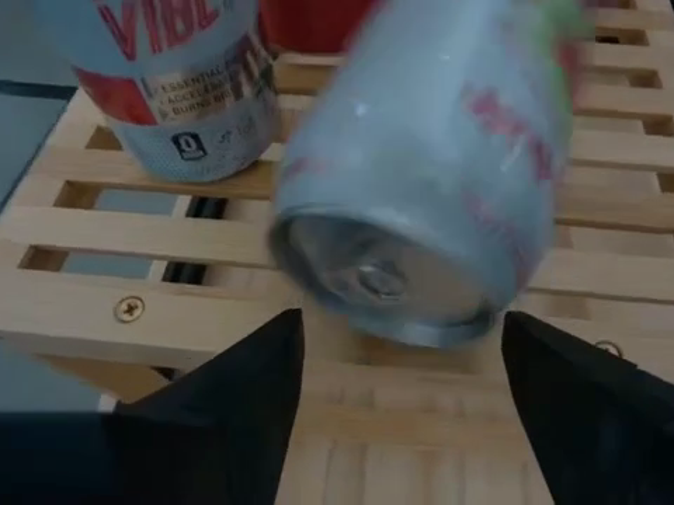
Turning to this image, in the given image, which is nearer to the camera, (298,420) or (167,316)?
(167,316)

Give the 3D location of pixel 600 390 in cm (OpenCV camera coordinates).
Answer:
(4.1, 2.1, 6.7)

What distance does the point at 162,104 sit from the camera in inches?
5.13

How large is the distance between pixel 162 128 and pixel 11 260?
0.223ft

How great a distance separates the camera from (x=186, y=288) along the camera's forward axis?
143 millimetres

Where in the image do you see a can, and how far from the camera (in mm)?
(433, 169), 83 mm

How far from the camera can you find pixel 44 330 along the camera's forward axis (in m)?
0.14

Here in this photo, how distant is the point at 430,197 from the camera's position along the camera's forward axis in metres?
0.08

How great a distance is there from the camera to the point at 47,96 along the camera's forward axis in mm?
1781

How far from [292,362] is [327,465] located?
0.20 metres

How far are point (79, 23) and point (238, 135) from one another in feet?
0.16

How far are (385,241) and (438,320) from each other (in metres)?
0.03

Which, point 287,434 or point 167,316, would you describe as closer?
point 287,434

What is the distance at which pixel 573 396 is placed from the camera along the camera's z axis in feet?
0.24

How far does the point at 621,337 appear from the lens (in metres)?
0.12

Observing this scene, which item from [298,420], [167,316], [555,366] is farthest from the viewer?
[298,420]

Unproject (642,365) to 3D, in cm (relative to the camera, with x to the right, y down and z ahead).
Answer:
(8.5, 3.2, 11.9)

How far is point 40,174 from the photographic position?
17.1cm
